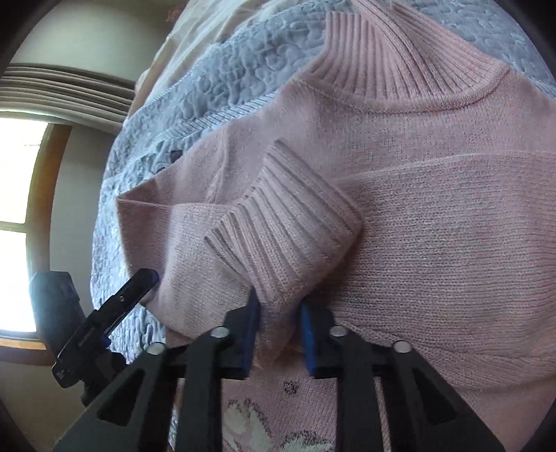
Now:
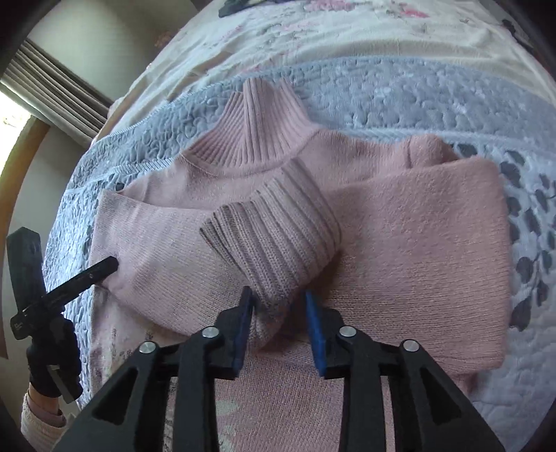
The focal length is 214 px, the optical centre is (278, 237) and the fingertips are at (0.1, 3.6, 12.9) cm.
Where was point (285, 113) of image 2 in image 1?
[439, 36]
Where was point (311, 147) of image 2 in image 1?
[504, 87]
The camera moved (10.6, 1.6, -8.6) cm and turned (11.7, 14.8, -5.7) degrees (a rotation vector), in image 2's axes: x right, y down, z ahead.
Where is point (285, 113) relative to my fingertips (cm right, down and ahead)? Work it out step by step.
In image 1: (439, 36)
Lens distortion: too large to triangulate
Depth ≈ 21.6 cm
Right of the camera ≈ 0.9 cm
Down from the camera ≈ -14.2 cm
From the fingertips = (right, down, depth) - fingertips = (0.9, -14.2, 21.6) - (0.1, 3.6, 12.9) = (0.8, -17.8, 8.7) cm
Would the fingertips close on that exact spot? no
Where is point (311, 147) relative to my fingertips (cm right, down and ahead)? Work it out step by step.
In image 1: (504, 87)
Lens distortion: too large to triangulate
Depth ≈ 18.4 cm
Right of the camera ≈ 3.1 cm
Down from the camera ≈ -8.3 cm
From the fingertips = (right, down, depth) - fingertips = (3.1, -8.3, 18.4) - (0.1, 3.6, 12.9) = (3.0, -11.9, 5.5) cm
Would the fingertips close on that exact spot? no
